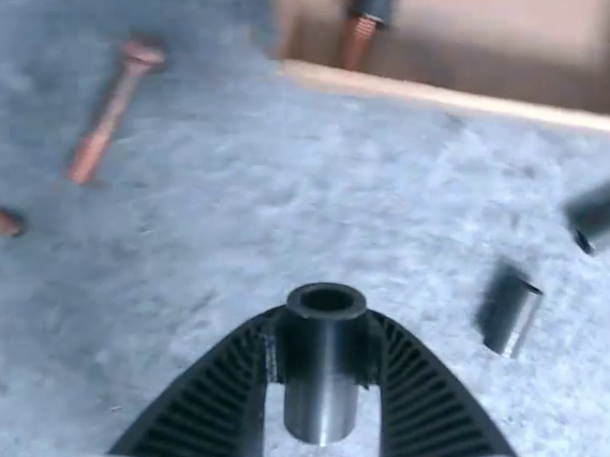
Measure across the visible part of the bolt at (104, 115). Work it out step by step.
True span ≈ 7.0 cm
Edge pixels: (69, 173), (150, 43)
Span in the image = √((150 - 69)² + (173 - 43)²) = 153 px
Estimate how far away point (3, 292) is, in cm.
23.4
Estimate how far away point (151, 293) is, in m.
0.234
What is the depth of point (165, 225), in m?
0.226
